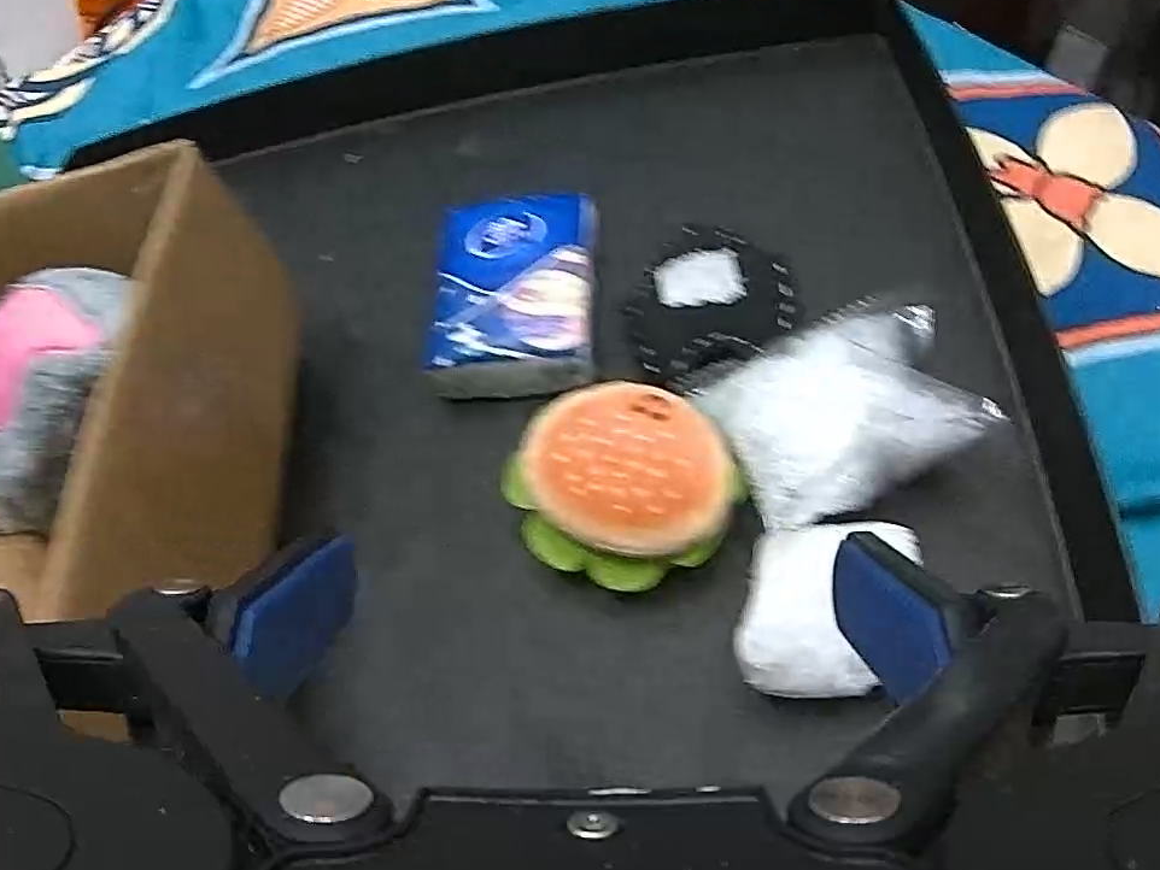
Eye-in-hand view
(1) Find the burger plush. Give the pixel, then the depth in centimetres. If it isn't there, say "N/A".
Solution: (628, 470), 22.2 centimeters
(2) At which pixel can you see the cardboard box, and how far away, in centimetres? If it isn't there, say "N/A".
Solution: (182, 398), 20.9 centimeters
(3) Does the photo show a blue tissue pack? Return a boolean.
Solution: true
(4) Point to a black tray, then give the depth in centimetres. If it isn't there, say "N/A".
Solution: (978, 205), 27.0 centimeters
